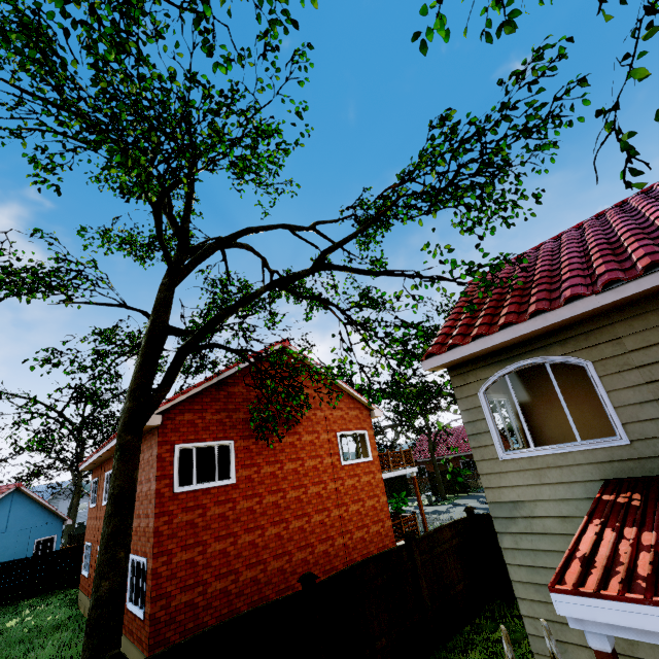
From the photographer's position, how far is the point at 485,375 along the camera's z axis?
6.73 metres

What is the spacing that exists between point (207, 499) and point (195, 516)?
0.55 metres

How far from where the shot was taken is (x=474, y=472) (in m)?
36.3

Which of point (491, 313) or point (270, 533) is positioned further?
point (270, 533)

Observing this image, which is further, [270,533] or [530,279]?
[270,533]

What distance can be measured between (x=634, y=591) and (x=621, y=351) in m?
3.80

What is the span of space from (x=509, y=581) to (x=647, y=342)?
8657mm

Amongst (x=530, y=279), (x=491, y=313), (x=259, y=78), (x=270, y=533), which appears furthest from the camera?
(x=270, y=533)

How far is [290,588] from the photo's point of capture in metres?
11.1

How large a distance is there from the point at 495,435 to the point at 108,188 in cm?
1595

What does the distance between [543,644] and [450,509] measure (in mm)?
25148

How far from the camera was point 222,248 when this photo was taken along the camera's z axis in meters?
11.6

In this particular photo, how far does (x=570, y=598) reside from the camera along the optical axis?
2791 mm

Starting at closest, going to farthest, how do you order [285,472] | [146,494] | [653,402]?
[653,402]
[146,494]
[285,472]

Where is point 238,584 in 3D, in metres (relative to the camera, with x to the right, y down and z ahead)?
(-2.82, 7.89, 10.20)

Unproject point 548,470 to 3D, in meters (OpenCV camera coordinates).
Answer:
(3.79, 2.43, 5.70)

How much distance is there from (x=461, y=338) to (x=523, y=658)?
7.17 meters

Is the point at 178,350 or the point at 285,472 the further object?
the point at 285,472

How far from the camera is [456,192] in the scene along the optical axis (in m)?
7.11

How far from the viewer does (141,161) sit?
6.68 meters

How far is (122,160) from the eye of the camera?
602 centimetres

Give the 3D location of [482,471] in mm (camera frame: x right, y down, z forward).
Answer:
(3022, 2798, 6512)

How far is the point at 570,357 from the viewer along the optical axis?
567 centimetres
